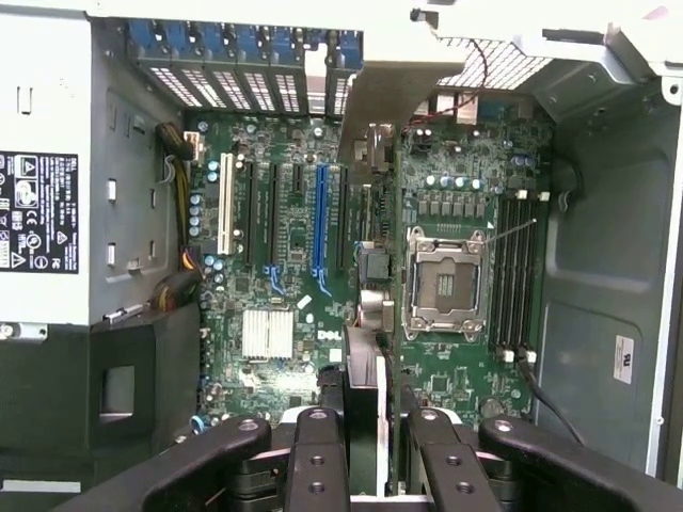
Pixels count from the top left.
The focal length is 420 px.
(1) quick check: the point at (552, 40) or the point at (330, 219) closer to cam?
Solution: The point at (552, 40).
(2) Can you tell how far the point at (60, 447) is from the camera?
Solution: 23.2 centimeters.
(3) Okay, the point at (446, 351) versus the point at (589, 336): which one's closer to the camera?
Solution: The point at (589, 336).
